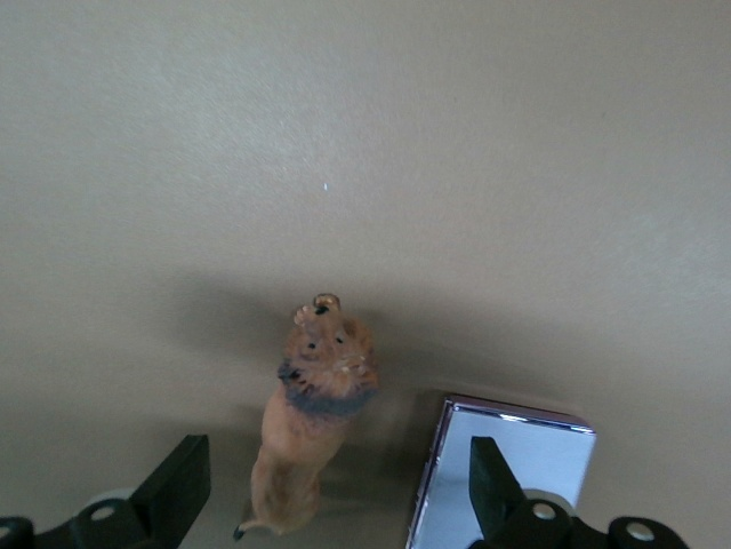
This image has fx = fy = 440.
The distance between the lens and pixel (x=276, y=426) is 16.1 centimetres.
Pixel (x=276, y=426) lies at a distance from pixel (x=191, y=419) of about 6.4 centimetres.
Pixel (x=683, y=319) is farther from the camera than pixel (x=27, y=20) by 4.9 centimetres.
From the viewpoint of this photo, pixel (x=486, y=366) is 21.5 centimetres away.
